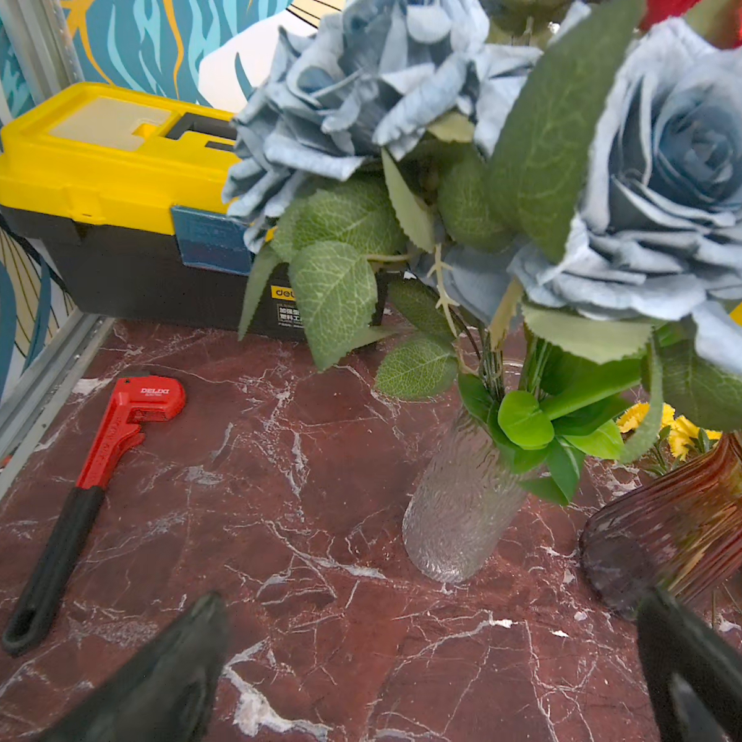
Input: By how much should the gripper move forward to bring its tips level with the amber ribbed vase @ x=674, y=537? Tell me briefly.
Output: Still 0.173 metres.
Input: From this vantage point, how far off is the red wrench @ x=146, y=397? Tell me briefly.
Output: Maybe 0.394 metres.
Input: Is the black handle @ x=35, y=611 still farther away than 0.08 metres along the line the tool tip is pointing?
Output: yes
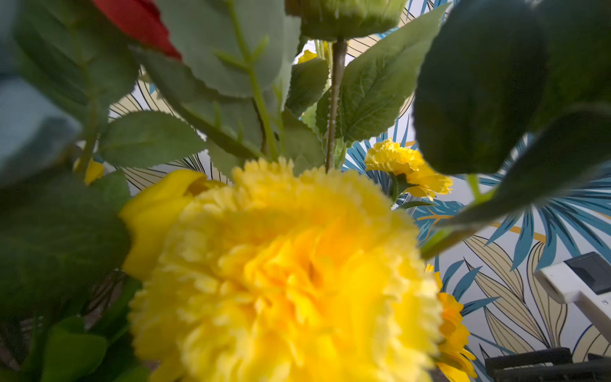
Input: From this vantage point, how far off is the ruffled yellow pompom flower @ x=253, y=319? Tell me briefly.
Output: Maybe 0.049 metres.
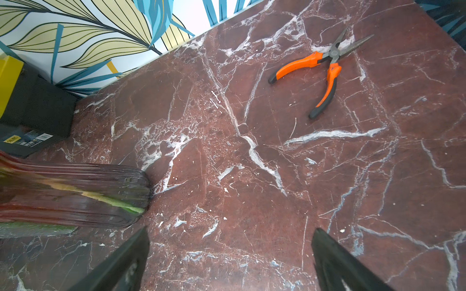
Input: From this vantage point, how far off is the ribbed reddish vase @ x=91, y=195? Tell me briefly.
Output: Maybe 0.234 metres.
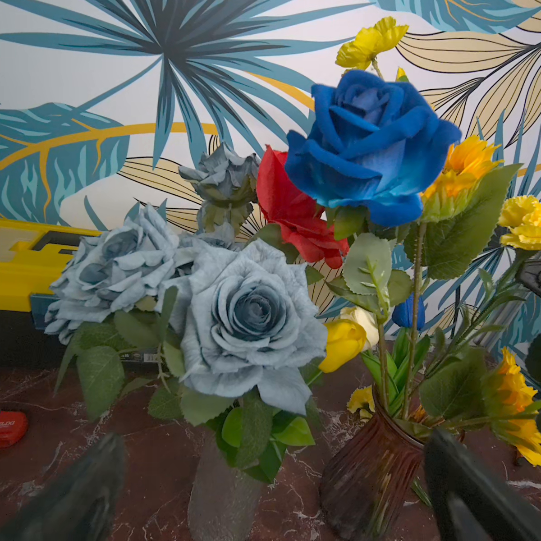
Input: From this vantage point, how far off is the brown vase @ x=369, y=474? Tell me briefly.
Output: Maybe 0.346 metres.
